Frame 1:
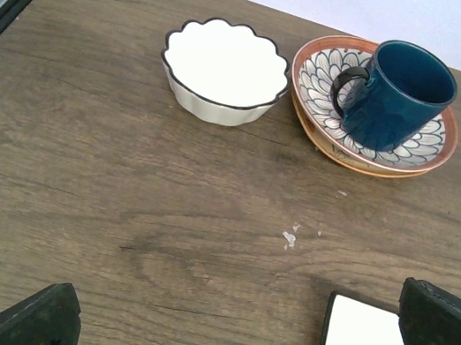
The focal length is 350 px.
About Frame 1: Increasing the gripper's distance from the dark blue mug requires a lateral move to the left.
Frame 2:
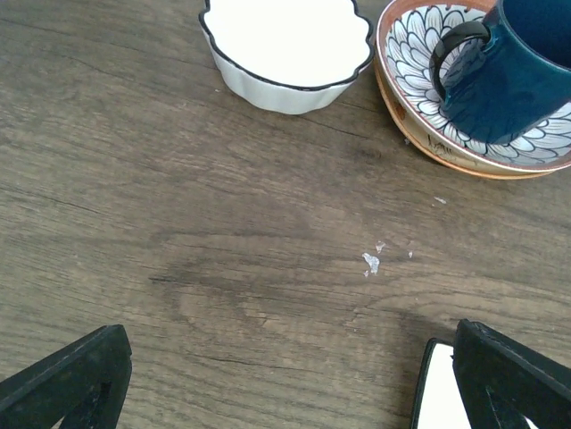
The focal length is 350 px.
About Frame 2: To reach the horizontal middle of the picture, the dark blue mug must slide left.
